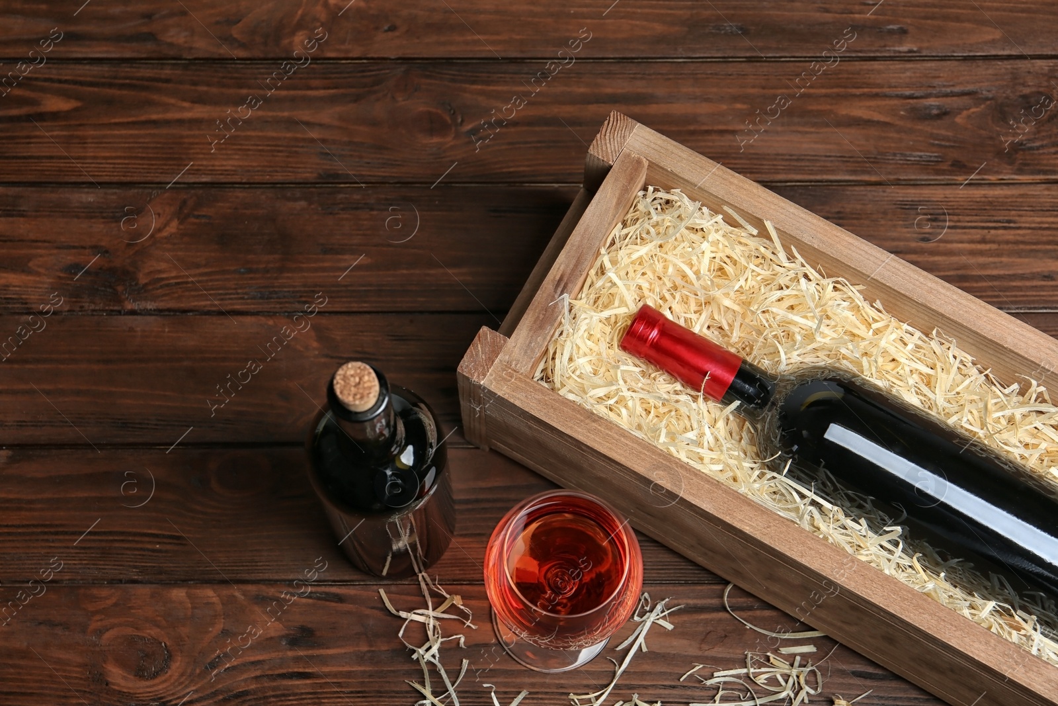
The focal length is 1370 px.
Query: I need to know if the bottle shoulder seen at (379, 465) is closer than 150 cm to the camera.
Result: yes
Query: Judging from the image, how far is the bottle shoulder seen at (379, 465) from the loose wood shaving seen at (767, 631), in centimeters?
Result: 29.7
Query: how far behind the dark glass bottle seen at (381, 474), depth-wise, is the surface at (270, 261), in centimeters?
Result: 22.4
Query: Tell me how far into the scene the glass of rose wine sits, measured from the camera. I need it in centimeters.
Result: 80.7
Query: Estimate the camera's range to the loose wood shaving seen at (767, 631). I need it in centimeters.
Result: 87.1
